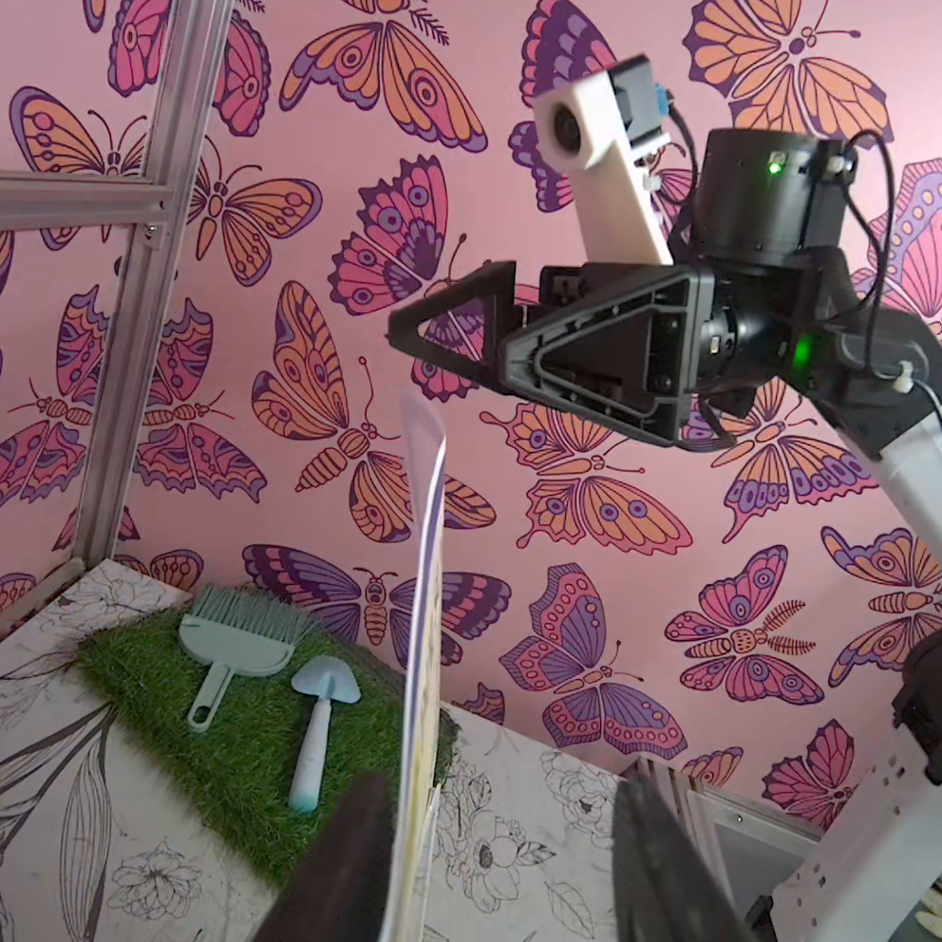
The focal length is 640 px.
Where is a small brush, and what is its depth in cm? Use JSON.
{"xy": [243, 632], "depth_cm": 69.6}
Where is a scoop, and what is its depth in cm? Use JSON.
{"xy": [325, 680], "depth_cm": 68.0}
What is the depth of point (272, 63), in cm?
61.3
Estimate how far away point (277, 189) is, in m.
0.647
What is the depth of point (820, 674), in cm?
76.9
